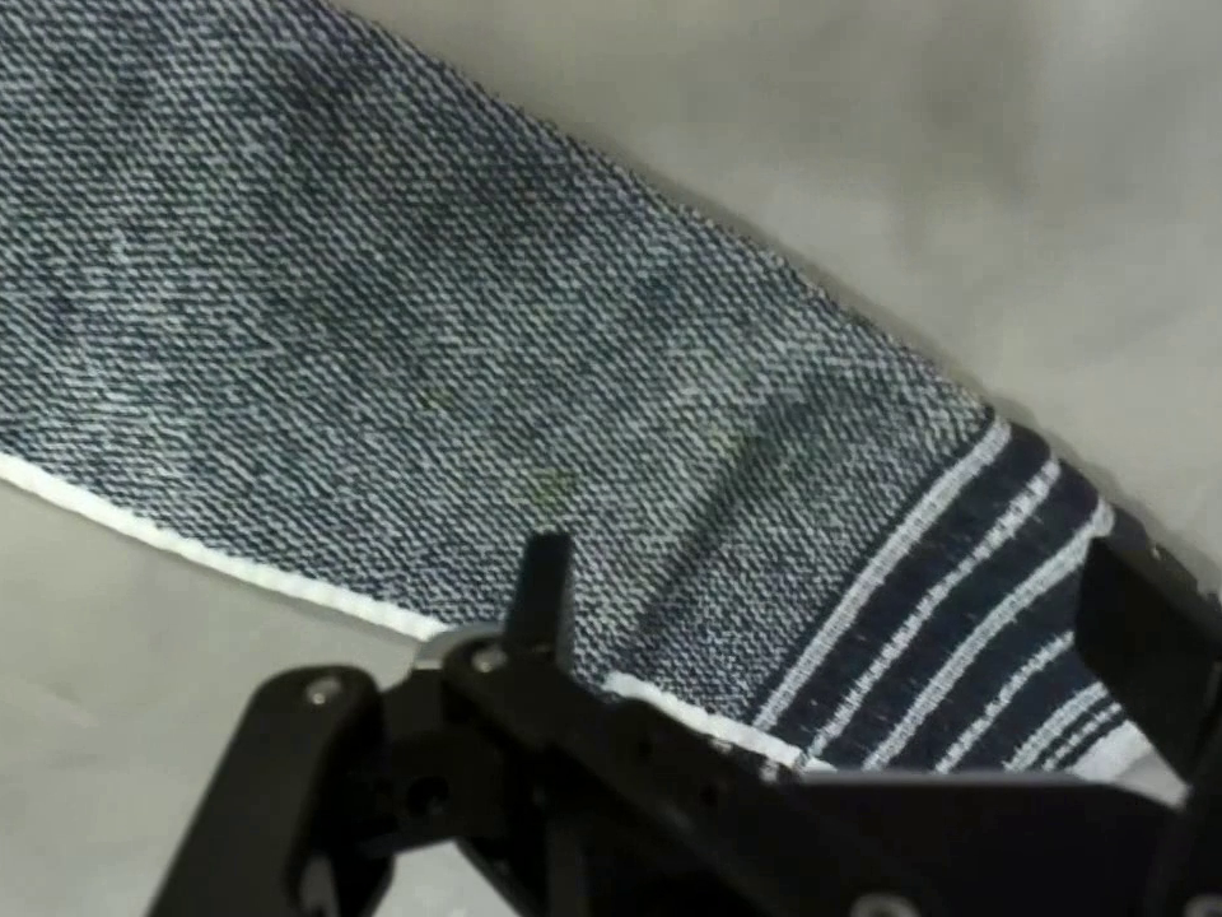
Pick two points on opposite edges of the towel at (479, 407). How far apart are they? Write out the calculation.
True size ≈ 15.2 cm
Endpoints: (397, 629), (579, 142)
Apparent size = √((579 − 397)² + (629 − 142)²) = 520 px
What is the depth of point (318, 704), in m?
0.10
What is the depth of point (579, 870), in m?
0.10
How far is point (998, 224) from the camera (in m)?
0.26
